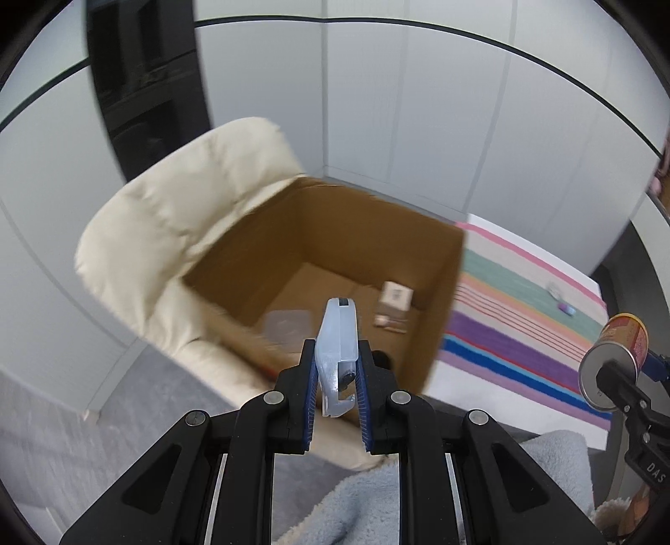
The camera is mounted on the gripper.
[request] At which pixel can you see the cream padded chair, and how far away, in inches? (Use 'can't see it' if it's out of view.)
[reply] (167, 201), 14 inches
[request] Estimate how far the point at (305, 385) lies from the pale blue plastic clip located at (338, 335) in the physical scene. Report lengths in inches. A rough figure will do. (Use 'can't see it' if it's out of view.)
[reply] 1 inch
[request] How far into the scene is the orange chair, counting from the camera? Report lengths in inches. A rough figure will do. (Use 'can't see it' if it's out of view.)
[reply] can't see it
